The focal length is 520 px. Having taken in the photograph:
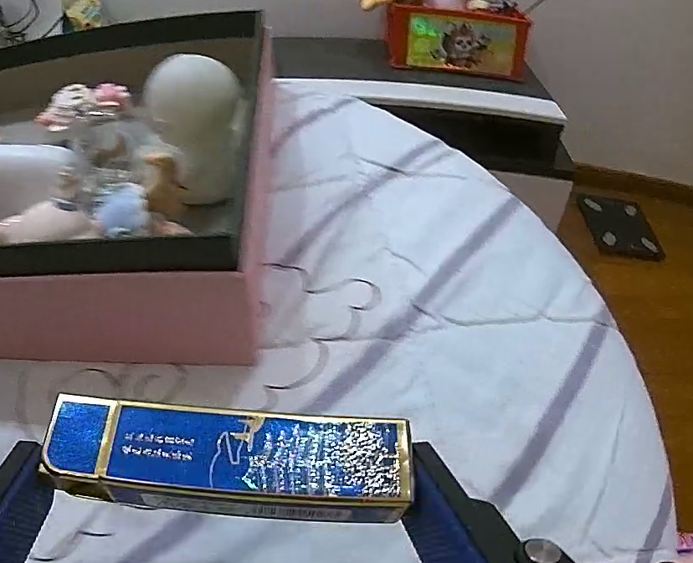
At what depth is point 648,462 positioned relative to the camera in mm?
163

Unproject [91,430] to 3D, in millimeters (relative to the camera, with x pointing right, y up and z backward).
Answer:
(-53, -32, -96)

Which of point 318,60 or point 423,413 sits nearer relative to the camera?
point 423,413

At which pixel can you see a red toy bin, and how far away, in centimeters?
[459,37], 107.0 centimeters

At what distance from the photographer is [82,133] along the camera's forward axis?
208mm

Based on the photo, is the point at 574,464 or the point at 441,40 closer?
the point at 574,464

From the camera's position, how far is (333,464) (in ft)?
0.33

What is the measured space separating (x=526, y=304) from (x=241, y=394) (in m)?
0.12

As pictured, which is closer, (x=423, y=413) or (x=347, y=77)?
(x=423, y=413)

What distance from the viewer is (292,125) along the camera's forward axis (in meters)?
0.30

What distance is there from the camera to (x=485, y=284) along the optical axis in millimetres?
215

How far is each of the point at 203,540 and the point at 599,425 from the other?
0.471 feet

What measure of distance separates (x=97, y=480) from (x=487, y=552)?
76mm

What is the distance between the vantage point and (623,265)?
1.32 meters

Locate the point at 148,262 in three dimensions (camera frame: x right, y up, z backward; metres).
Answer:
(-0.059, 0.006, -0.146)

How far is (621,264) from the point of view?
131.6 cm

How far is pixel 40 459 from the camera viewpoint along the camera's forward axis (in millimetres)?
90

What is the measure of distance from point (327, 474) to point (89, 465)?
0.05 metres
